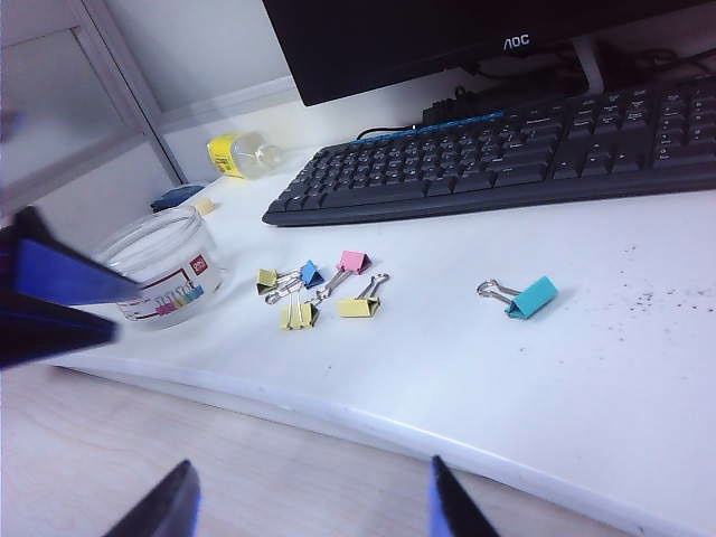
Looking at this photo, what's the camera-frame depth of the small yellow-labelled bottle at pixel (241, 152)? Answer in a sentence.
In camera coordinates, the small yellow-labelled bottle at pixel (241, 152) has a depth of 71.2 cm.
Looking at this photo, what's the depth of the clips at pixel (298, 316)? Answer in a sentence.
In camera coordinates, the clips at pixel (298, 316) have a depth of 36.0 cm.
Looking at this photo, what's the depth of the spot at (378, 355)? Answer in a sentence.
In camera coordinates, the spot at (378, 355) has a depth of 29.9 cm.
